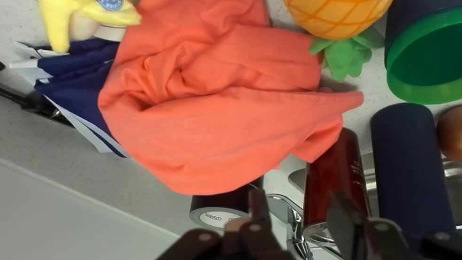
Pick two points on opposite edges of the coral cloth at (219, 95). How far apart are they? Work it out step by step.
True size ≈ 19.9 cm
Endpoints: (158, 177), (271, 28)
Size in the image = √((271 − 158)² + (177 − 28)²) = 187 px
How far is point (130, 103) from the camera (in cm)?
34.8
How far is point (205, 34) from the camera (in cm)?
33.1
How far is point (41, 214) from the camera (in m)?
0.483
